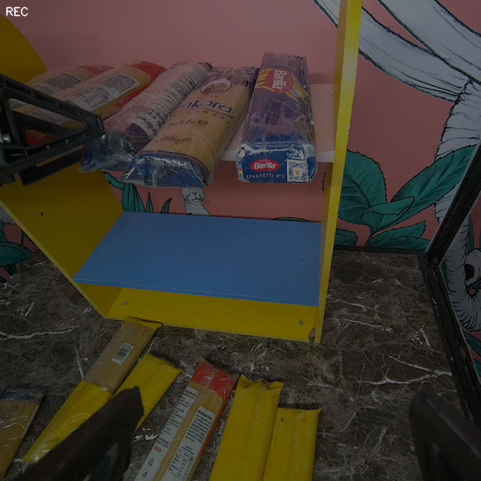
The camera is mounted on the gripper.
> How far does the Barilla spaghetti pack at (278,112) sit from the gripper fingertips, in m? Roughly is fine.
About 0.23 meters.
